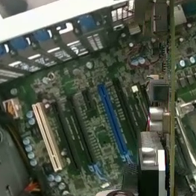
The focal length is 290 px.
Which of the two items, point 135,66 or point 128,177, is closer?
point 128,177

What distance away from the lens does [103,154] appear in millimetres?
378

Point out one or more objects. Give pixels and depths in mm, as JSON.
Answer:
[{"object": "motherboard", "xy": [96, 116], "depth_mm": 378}, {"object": "gpu", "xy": [152, 161], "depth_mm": 129}]

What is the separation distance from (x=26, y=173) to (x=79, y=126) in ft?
0.290

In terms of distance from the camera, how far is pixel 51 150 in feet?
1.216

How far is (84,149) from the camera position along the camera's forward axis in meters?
0.371

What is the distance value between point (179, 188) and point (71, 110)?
26.2 cm

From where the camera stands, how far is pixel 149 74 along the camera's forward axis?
0.372 metres

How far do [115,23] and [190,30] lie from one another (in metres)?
0.104

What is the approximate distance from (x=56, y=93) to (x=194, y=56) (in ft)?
0.601

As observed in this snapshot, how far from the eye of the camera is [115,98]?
0.375 metres

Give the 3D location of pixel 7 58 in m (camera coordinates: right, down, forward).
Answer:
(-0.083, -0.037, 0.286)

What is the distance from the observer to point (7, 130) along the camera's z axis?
0.376m

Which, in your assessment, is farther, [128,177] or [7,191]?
[7,191]

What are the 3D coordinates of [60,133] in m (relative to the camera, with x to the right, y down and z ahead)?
(-0.045, 0.043, 0.382)

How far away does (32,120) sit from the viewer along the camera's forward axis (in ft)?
1.245

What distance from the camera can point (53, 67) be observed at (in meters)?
0.384

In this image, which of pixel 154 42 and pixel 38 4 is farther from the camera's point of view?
pixel 38 4
